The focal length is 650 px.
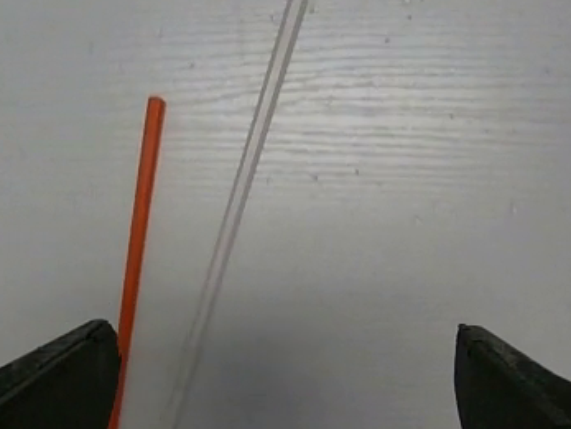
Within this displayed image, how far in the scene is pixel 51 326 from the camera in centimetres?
29.3

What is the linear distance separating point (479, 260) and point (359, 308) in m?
0.059

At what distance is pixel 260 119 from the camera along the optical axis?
0.946 ft

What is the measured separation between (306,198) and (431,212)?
0.187 ft

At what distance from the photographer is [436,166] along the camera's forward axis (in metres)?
0.292

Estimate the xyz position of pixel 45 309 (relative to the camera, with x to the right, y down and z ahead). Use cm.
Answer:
(-10.9, 4.3, 29.3)

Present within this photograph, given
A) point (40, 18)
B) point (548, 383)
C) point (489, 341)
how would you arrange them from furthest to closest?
point (40, 18) → point (489, 341) → point (548, 383)

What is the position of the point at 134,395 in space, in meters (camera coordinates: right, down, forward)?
(-0.069, 0.083, 0.294)

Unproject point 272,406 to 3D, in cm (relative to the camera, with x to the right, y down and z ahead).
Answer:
(-0.6, 8.9, 29.4)

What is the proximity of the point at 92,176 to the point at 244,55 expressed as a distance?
0.282ft

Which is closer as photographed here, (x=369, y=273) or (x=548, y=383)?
(x=548, y=383)

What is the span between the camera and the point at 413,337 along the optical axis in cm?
29.3

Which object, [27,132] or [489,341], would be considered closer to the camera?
[489,341]

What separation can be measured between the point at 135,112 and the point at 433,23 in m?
0.137

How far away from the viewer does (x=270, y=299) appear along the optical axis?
0.961 feet

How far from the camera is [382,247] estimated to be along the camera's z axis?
0.293 meters

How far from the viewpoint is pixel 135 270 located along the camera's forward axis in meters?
0.291

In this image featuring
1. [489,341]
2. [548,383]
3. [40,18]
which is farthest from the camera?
[40,18]

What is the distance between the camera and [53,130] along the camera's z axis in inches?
11.47

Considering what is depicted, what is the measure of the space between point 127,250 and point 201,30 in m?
0.103

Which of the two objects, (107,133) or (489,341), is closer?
(489,341)

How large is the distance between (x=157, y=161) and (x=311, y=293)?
91 millimetres

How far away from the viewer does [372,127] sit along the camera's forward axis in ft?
0.957
